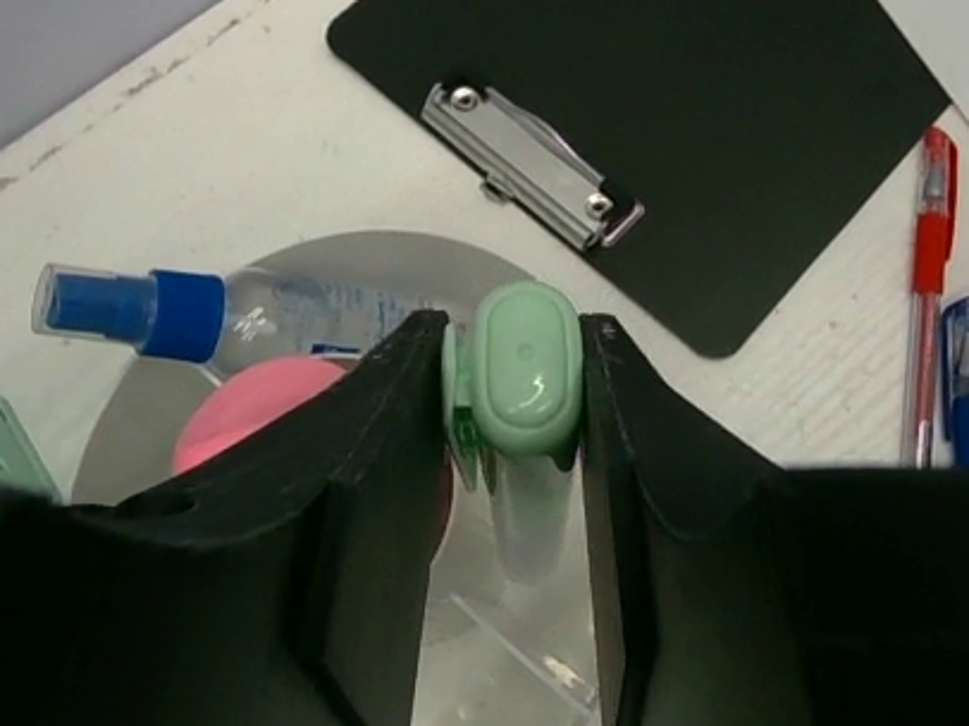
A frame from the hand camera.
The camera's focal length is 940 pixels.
Would a rightward sideways sweep of the gripper, in the camera's view, be the direction that could clip the slim blue pen @ column 965, row 411?

yes

A robot reported the green highlighter @ column 509, row 368 as the less distant object compared with the slim blue pen @ column 965, row 411. Was that report accurate?

yes

In a swap of the slim blue pen @ column 965, row 411 and the green highlighter @ column 509, row 368, is the green highlighter @ column 509, row 368's trip across the image toward the right or left?

right

If a depth image from this camera shows near things brighter, would the slim blue pen @ column 965, row 411 appear darker than the green highlighter @ column 509, row 368?

yes

